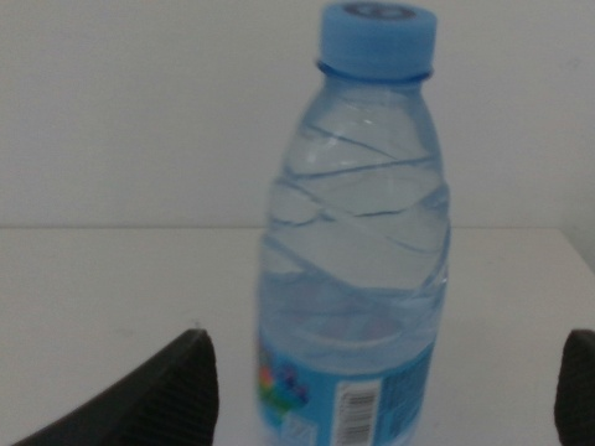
> How far does the camera sit from the blue cap? Tell me briefly.
Depth: 7.3 in.
> need the TCP aimed at the blue cap, camera frame up or down? Tell me briefly.
In the picture, up.
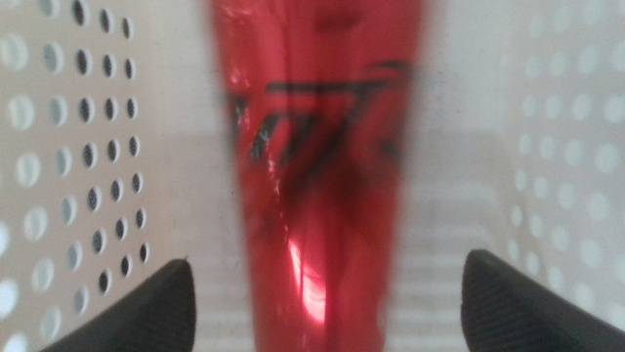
> How far does the camera sit from the white perforated plastic basket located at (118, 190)? Tell me briefly.
Depth: 7.1 in.
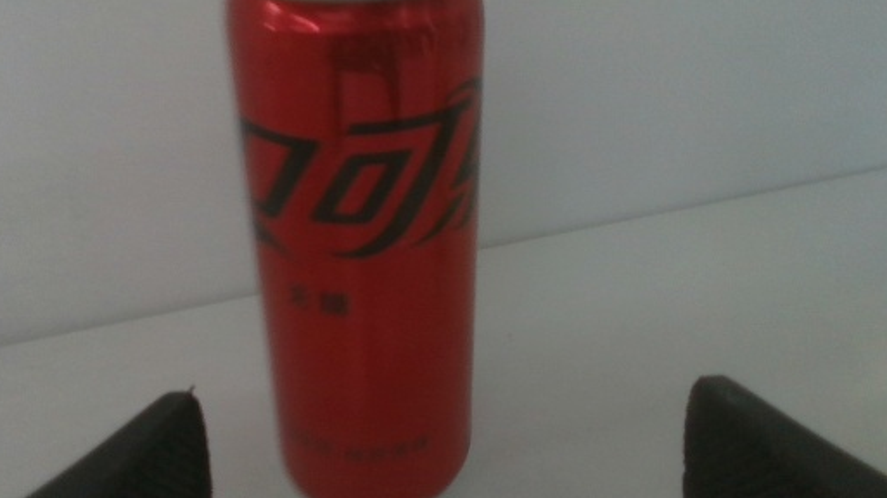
> How far does the camera sit from the can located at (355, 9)? Tell me briefly.
Depth: 5.7 in.
